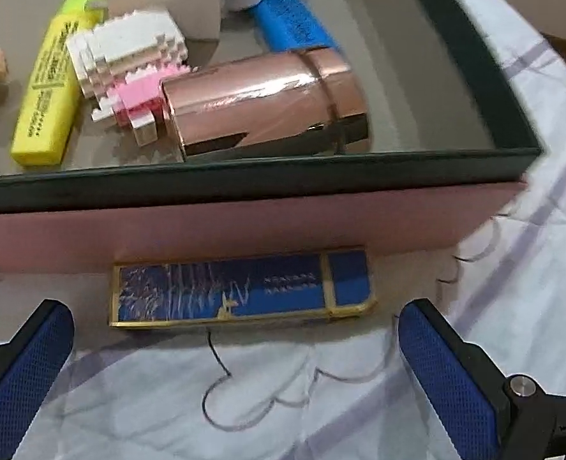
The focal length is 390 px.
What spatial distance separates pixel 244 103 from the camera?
9.5 centimetres

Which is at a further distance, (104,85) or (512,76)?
(512,76)

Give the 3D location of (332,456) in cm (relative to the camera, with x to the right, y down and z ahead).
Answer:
(1.7, 7.0, 10.6)

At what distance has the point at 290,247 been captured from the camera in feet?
0.369

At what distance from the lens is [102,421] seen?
0.335ft

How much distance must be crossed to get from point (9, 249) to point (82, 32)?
88 mm

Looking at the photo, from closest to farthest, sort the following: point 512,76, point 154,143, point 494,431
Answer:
point 494,431 → point 154,143 → point 512,76

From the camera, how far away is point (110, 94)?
12.3cm

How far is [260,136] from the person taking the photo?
0.095m

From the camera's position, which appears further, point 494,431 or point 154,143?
point 154,143

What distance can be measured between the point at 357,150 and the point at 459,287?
2.63 inches

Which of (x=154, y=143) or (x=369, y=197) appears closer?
(x=369, y=197)

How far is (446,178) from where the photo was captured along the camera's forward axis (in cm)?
9.0

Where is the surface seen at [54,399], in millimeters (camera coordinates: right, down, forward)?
(-70, 56, 102)

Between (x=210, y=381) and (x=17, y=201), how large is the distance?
75mm

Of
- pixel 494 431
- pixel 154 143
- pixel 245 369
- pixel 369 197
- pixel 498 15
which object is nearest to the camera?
pixel 494 431

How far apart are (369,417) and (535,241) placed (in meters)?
0.099

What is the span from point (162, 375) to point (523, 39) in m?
0.268

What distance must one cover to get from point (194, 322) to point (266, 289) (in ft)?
0.073

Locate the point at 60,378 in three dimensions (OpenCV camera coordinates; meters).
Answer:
(-0.069, 0.050, 0.105)

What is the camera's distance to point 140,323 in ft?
0.345

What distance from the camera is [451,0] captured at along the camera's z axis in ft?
0.369

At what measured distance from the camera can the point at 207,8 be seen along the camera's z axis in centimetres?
14.1
